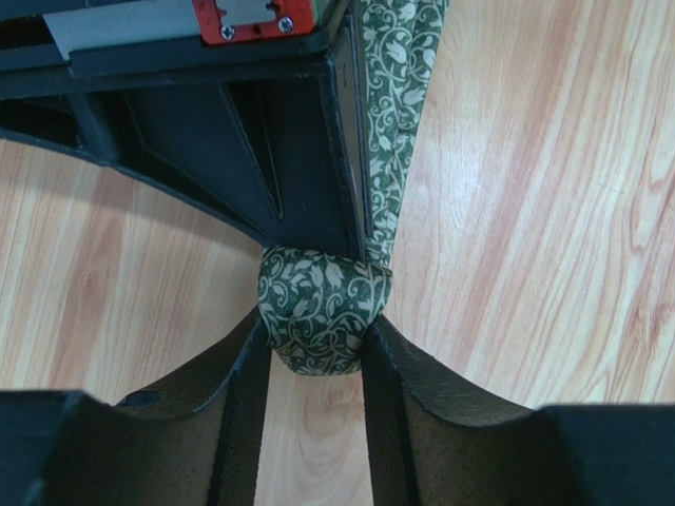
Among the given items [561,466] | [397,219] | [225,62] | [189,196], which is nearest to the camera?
[561,466]

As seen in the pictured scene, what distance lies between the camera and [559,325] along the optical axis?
0.562 ft

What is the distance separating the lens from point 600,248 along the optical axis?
171 mm

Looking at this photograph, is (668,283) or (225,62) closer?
(225,62)

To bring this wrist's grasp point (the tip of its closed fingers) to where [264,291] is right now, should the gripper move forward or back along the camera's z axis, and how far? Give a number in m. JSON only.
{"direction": "back", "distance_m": 0.021}

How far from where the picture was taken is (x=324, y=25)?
0.076 m

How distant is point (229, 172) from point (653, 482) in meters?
0.108

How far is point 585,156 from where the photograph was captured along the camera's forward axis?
0.559 ft

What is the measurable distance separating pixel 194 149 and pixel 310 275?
0.046 m

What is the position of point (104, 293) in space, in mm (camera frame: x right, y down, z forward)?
(-85, 15, 162)

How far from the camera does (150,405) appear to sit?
68 mm

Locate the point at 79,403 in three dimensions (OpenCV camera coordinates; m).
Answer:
(-0.020, 0.012, 0.034)

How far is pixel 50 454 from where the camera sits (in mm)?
31

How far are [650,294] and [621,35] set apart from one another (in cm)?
9.6

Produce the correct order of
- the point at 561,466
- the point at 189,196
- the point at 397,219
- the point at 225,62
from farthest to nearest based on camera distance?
the point at 397,219
the point at 189,196
the point at 225,62
the point at 561,466

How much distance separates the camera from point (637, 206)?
0.172 metres

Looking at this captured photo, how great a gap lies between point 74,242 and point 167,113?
8.1 cm

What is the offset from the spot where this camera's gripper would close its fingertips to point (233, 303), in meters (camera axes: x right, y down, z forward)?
(-0.031, -0.001, 0.016)

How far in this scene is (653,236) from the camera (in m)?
0.172

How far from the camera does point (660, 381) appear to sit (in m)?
0.174

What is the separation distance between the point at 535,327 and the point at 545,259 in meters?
0.025

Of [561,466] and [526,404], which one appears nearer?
[561,466]

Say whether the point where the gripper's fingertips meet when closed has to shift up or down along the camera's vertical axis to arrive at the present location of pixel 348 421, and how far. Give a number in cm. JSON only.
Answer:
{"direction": "down", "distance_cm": 4.3}

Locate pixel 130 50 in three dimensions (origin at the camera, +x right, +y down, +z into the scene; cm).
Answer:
(-3.7, -3.7, 8.0)

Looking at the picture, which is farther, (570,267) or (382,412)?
(570,267)

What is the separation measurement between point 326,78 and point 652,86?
5.88 inches

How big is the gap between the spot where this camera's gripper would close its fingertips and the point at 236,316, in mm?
34
